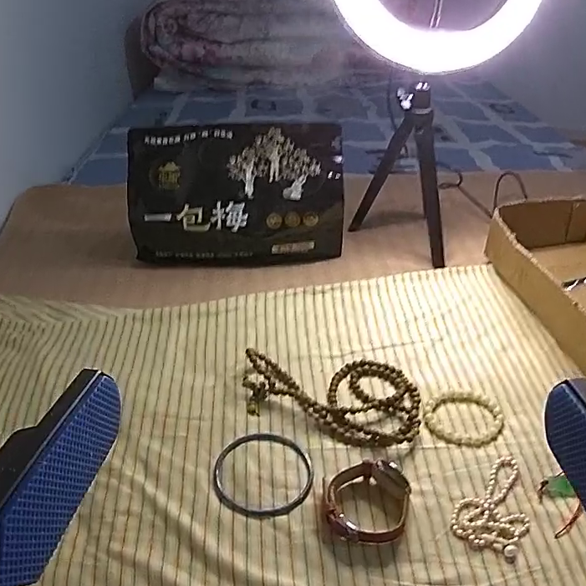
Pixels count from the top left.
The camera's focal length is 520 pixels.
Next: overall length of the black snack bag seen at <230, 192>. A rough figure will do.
about 23 cm
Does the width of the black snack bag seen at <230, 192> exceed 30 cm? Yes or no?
no
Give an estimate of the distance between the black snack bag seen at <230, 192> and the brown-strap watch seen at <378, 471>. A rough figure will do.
about 33 cm
